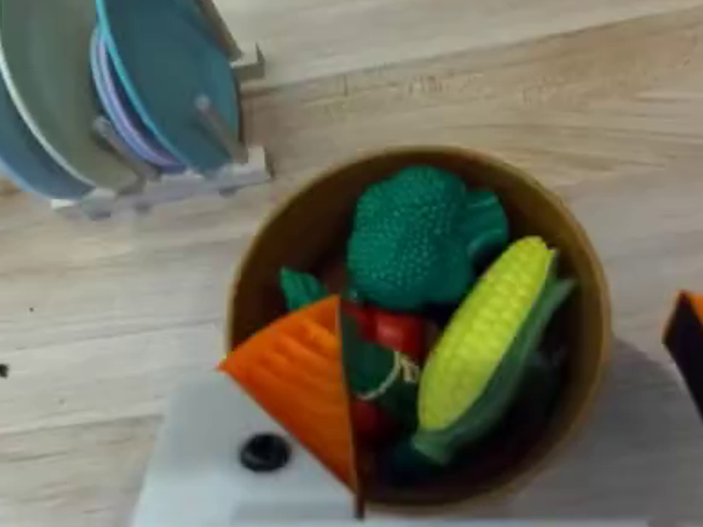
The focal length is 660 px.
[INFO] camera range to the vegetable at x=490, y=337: 9.3 in
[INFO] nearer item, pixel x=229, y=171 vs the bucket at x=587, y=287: the bucket at x=587, y=287
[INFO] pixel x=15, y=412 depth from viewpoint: 14.0 in
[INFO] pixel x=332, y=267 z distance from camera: 12.3 in
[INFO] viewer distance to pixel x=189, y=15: 13.5 in
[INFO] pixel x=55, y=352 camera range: 14.3 in
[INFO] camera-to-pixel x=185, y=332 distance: 14.0 in
